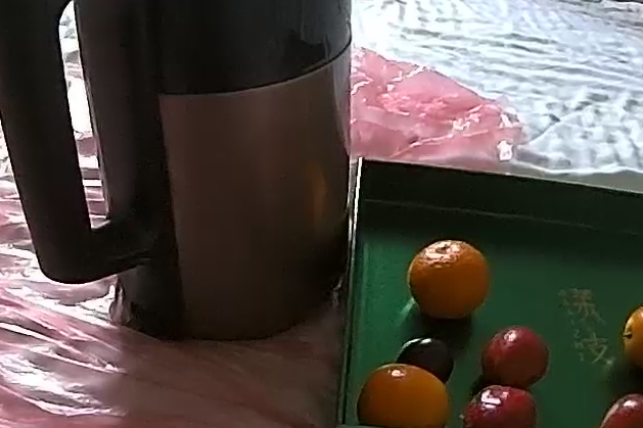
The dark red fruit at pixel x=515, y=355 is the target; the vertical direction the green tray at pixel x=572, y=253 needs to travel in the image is down.
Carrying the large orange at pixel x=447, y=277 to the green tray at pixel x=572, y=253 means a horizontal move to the right in the frame.
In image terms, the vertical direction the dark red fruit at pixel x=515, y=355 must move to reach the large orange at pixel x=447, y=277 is up.
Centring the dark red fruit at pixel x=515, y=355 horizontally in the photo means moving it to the left.
